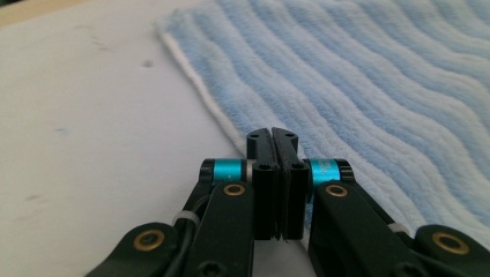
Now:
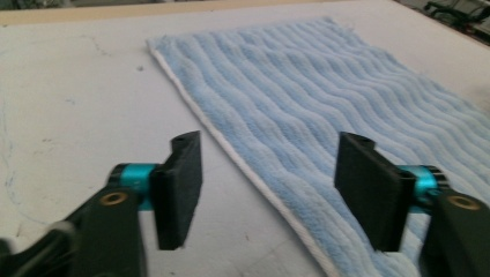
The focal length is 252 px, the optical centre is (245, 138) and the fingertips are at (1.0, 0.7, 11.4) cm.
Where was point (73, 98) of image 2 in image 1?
[65, 125]
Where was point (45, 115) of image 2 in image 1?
[32, 158]
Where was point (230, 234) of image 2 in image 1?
out of view
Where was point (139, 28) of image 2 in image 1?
[146, 1]
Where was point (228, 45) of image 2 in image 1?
[267, 6]
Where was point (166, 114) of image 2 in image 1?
[185, 136]
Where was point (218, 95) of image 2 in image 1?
[259, 96]
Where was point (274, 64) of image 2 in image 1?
[341, 24]
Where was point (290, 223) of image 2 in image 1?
out of view
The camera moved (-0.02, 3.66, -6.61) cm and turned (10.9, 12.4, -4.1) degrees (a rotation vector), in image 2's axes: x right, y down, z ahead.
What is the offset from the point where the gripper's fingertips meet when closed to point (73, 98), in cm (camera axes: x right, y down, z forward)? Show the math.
In image 1: (65, 125)
Lens distortion: small
Without the rotation = (65, 125) rotated by (-10.9, -12.4, 4.1) degrees = (-35, 158)
Shift in x = -35 - 73 = -108 px
Pixels from centre = -35 - 245 = -280 px
Depth = (focal length · move right - pixels from centre · move ahead) / shift = (252 · (-0.02) - (-280) · (-6.61)) / (-108) = (-5.04 - 1850.8) / (-108) = -1855.84 / (-108) = 17.2 cm
Right of the camera ≈ -11.9 cm
Down from the camera ≈ -2.8 cm
From the fingertips = (right, down, depth) - fingertips = (-11.9, -2.8, 17.2) - (1.0, 0.7, 11.4) = (-12.9, -3.5, 5.8) cm
Is that point where the fingertips would close? no
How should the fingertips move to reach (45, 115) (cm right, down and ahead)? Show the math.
In image 1: (32, 158)
Lens distortion: small
Without the rotation = (32, 158) rotated by (-10.9, -12.4, 4.1) degrees = (-98, 197)
Shift in x = -98 - 45 = -143 px
Pixels from centre = -98 - 245 = -343 px
Depth = (focal length · move right - pixels from centre · move ahead) / shift = (252 · (-0.02) - (-343) · (-6.61)) / (-143) = (-5.04 - 2267.23) / (-143) = -2272.27 / (-143) = 15.9 cm
Right of the camera ≈ -12.8 cm
Down from the camera ≈ -1.4 cm
From the fingertips = (right, down, depth) - fingertips = (-12.8, -1.4, 15.9) - (1.0, 0.7, 11.4) = (-13.8, -2.1, 4.5) cm
Is that point where the fingertips would close? no
